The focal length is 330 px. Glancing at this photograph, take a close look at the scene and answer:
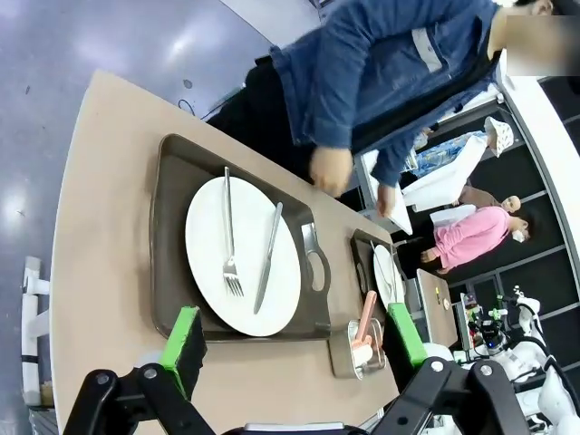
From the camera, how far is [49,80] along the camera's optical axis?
1.183 m

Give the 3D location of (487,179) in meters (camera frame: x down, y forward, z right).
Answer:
(-0.589, 3.991, 2.746)

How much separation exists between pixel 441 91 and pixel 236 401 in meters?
0.754

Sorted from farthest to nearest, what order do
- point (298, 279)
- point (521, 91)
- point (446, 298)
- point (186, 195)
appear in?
point (521, 91), point (446, 298), point (298, 279), point (186, 195)

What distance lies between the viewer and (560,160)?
3.196m

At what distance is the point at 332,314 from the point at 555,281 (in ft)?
13.358

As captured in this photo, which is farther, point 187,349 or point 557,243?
point 557,243

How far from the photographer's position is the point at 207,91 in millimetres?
2196

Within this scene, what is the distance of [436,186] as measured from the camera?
72.00 inches

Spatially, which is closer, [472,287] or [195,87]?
[195,87]

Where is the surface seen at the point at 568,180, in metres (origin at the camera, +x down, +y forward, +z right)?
(-0.529, 3.092, 3.560)

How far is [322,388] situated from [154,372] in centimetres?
55.2

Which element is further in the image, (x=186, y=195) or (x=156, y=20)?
(x=156, y=20)

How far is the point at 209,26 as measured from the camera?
249.0cm

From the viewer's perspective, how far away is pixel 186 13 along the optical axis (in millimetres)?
2258

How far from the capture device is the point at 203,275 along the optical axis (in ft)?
1.361

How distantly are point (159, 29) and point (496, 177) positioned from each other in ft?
14.201

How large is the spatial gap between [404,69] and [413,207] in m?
1.499

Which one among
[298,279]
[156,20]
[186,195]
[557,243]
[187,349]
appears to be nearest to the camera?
[187,349]

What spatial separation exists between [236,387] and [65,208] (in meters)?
0.316

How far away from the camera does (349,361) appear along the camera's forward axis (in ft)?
1.941

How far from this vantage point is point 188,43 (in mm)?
2170

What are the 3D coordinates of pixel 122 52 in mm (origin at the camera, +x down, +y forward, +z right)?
(-1020, 1615, -999)
